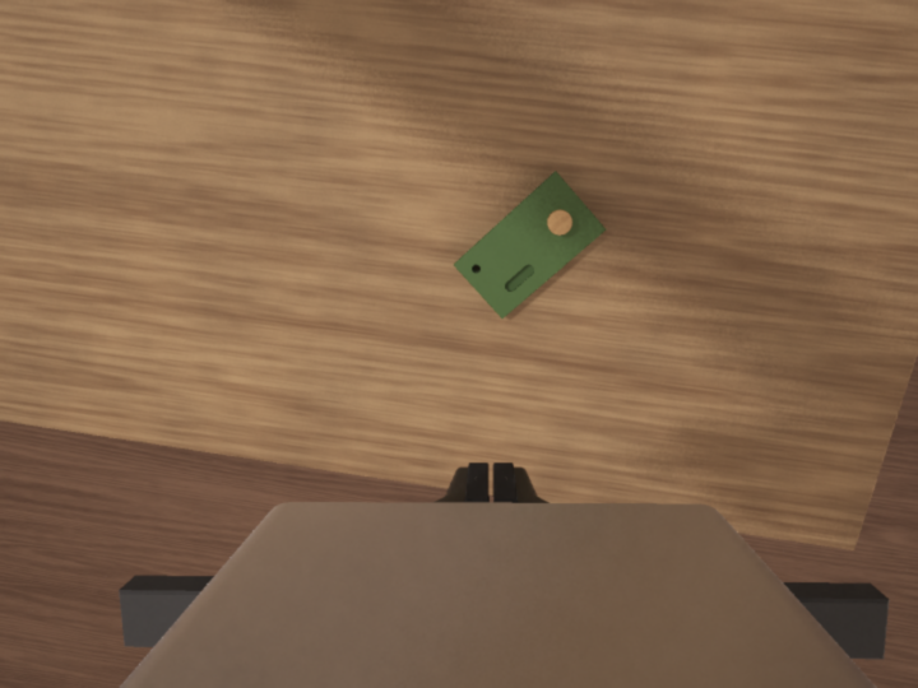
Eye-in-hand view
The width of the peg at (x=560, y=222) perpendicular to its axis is 1.2 cm.
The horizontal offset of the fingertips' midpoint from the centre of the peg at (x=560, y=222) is 6.3 cm.
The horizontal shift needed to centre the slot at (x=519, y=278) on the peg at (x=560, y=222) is 3.7 cm.
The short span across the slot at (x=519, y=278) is 0.6 cm.
